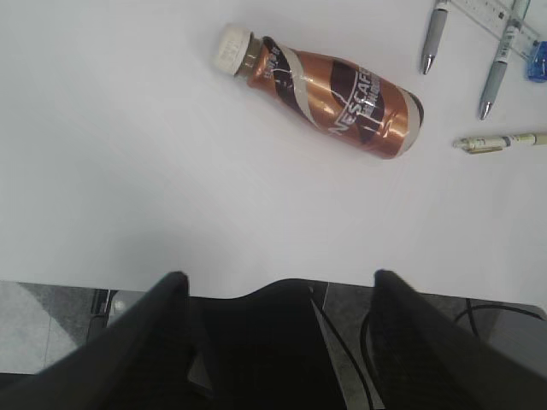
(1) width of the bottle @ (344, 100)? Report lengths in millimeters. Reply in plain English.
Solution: The breadth of the bottle @ (344, 100) is about 48mm.
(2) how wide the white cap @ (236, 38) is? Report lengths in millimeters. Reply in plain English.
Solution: The span of the white cap @ (236, 38) from edge to edge is 18mm.
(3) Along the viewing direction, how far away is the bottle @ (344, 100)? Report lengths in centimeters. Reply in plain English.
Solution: From the lens, the bottle @ (344, 100) is about 30.2cm away.
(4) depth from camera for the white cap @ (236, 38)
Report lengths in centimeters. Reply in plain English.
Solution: Measured from the camera, the white cap @ (236, 38) is 28.6cm away.
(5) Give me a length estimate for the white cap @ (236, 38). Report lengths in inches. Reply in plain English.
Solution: Taking its longest dimension, the white cap @ (236, 38) measures about 1.2in.
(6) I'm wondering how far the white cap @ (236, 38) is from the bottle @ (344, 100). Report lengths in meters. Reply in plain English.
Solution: The real-world distance between the bottle @ (344, 100) and the white cap @ (236, 38) is approximately 0.087m.
